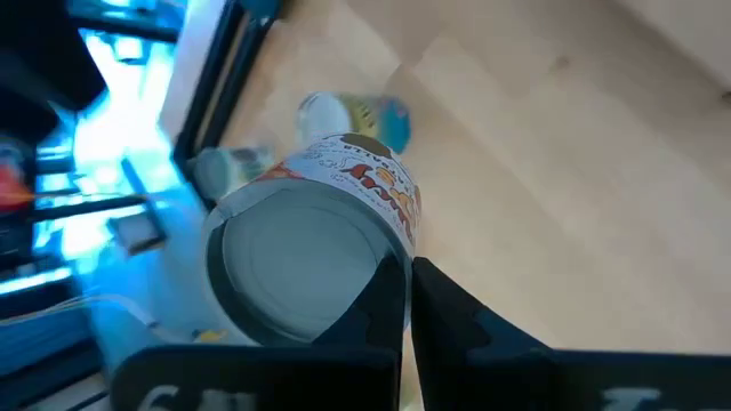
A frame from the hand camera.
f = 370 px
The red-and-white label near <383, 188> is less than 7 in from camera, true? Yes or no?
yes
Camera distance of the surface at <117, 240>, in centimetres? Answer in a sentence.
From the lens, the surface at <117, 240> is about 266.4 cm away.
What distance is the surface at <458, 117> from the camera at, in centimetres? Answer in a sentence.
The distance from the camera to the surface at <458, 117> is 35.1 cm.
